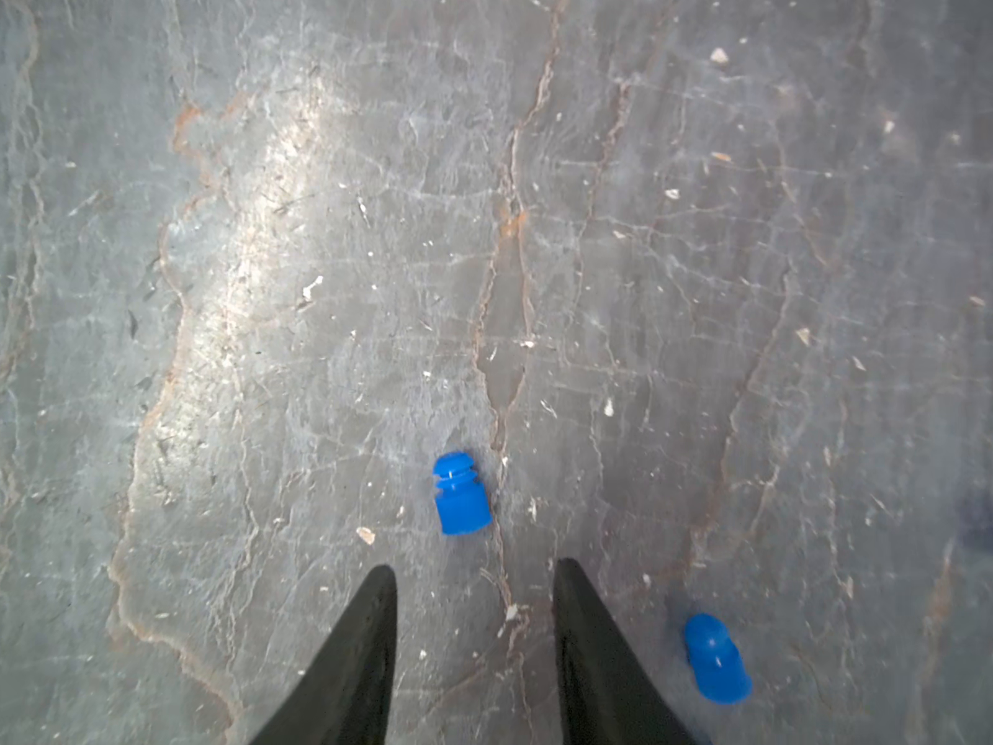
distance camera to the blue stopper located at (723, 681) - 13.5 cm
the blue stopper located at (723, 681) physical width - 1.5 cm
